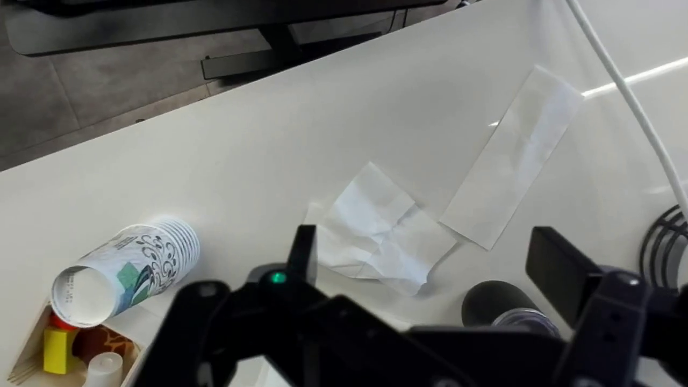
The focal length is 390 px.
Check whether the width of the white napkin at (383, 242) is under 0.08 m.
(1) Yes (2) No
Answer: (2) No
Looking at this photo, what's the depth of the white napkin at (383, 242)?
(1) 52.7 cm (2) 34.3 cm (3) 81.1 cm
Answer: (1) 52.7 cm
